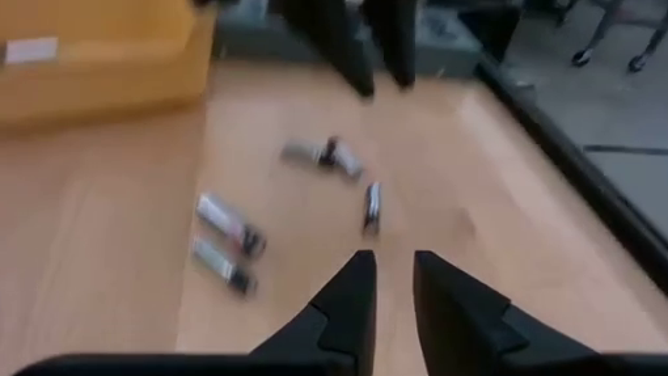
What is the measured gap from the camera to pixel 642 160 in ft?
7.10

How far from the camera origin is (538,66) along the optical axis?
301.3cm

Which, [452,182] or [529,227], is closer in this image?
[529,227]

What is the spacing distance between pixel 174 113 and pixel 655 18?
415.6cm

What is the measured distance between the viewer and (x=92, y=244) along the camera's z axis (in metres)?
0.24

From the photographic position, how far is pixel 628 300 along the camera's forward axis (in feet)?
0.85

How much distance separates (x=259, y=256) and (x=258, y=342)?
2.17 inches

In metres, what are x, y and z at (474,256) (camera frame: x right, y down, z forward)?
(0.092, 0.044, 0.273)

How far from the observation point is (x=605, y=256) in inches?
11.43

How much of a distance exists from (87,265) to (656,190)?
240.5 cm

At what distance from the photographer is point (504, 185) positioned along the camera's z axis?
0.34 meters

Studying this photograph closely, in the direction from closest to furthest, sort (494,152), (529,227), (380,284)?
1. (380,284)
2. (529,227)
3. (494,152)

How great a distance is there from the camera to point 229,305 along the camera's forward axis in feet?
0.72

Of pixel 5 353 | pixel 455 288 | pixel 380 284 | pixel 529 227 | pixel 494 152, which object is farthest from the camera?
pixel 494 152

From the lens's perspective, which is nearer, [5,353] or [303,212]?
[5,353]

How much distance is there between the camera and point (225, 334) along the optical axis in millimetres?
207

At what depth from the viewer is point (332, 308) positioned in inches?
2.86

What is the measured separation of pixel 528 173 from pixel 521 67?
2.98 m

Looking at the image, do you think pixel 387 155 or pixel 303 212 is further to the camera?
pixel 387 155

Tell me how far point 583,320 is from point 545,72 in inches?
123.85

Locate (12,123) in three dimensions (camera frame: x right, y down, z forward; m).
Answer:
(-0.218, -0.043, 0.297)

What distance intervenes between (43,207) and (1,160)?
0.190ft

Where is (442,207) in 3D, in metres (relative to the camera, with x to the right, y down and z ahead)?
(0.079, 0.014, 0.307)
